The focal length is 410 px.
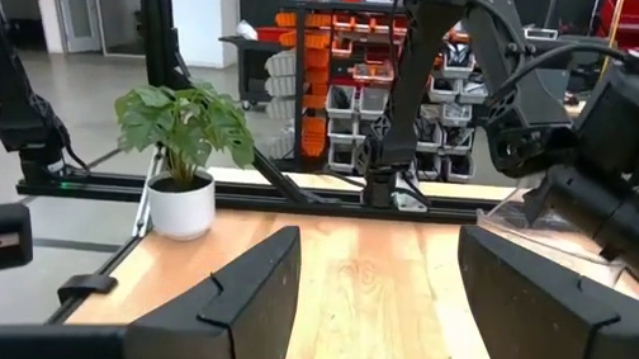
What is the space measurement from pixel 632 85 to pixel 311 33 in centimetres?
258.7

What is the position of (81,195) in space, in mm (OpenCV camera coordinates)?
(-428, 29, 760)

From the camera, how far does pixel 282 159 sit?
315.4 cm

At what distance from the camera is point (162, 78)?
0.650 metres

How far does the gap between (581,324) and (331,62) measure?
2791mm

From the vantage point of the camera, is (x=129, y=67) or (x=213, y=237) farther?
(x=129, y=67)

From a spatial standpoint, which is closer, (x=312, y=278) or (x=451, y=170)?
(x=312, y=278)

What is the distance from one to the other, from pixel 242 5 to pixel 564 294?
5.209 meters

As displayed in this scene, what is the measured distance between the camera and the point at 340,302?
0.513 meters

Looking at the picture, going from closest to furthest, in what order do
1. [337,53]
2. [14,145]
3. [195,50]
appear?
[14,145] → [337,53] → [195,50]

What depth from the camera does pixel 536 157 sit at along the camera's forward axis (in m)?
0.351

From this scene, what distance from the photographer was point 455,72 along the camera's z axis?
7.144 feet

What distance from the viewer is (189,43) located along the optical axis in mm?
5084

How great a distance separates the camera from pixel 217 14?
4.925 metres

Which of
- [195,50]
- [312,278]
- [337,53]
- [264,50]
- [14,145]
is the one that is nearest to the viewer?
[312,278]

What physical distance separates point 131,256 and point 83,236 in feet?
6.785

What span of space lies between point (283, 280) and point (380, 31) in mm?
2461

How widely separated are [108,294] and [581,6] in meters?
5.538

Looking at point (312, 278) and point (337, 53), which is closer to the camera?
point (312, 278)

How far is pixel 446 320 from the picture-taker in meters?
0.487

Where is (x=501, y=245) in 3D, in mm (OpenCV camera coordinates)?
(40, 15, 89)

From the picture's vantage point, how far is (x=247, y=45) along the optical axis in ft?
13.965

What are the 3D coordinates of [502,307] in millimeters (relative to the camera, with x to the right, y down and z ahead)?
(37, 26, 82)
